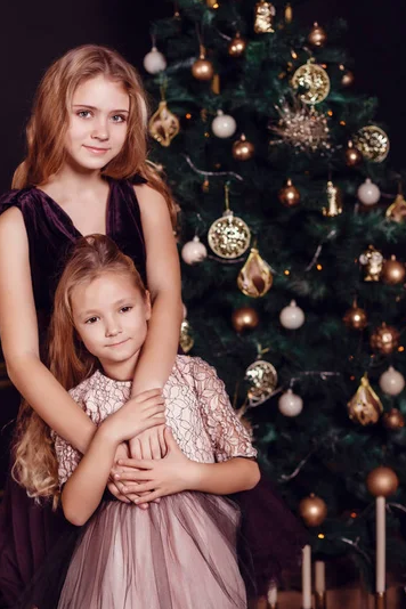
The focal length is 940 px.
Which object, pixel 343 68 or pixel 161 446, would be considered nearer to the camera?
pixel 161 446

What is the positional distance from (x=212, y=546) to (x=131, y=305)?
470 millimetres

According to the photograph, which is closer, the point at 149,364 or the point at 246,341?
the point at 149,364

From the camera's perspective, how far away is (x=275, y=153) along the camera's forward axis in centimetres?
274

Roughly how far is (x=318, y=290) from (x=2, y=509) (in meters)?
1.17

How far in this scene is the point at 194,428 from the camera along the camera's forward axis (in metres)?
1.82

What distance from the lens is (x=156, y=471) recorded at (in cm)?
168

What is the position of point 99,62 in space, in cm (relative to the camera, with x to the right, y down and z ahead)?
(-20, -47, 183)

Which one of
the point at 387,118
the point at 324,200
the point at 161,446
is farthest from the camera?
the point at 387,118

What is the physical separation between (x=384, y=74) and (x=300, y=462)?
1.63 meters

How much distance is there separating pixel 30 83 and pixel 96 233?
1452 mm

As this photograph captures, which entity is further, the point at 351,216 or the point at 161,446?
the point at 351,216

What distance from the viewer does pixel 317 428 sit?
2.95 metres

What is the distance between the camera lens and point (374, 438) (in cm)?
310

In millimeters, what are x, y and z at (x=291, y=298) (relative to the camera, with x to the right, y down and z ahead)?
(278, -20, 2956)

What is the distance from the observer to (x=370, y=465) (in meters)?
2.97

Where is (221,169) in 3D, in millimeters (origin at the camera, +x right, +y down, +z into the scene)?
(58, -415, 2883)

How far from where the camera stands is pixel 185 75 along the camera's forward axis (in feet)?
9.32

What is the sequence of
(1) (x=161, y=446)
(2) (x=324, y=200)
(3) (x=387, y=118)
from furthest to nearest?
(3) (x=387, y=118), (2) (x=324, y=200), (1) (x=161, y=446)

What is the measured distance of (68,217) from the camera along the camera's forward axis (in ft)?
6.29

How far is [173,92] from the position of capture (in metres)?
2.77

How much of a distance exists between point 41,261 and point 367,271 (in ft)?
4.00

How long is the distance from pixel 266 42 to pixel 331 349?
0.95 meters
